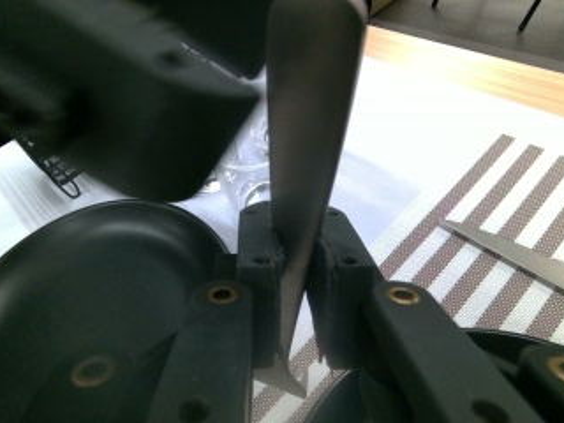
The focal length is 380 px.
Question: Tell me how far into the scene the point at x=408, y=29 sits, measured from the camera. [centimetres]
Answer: 170.7

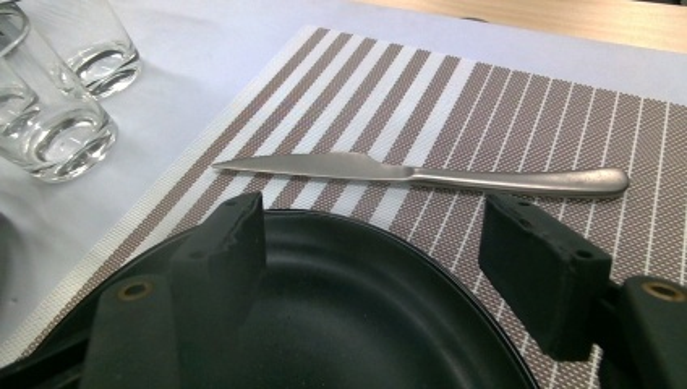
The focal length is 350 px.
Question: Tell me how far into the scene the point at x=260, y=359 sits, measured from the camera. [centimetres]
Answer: 15.2

